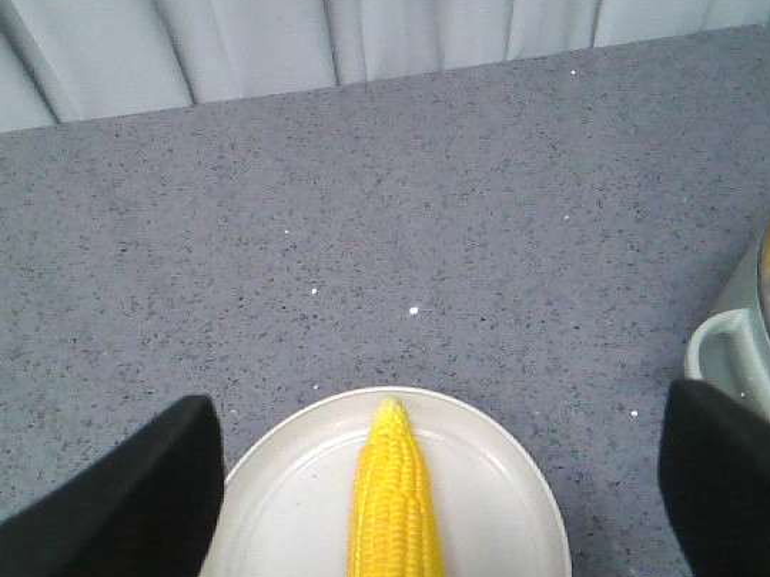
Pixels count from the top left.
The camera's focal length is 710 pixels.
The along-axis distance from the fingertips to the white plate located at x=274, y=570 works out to 194 millimeters.
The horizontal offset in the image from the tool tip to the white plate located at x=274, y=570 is 83 millimeters left.
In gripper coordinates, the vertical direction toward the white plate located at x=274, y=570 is down.
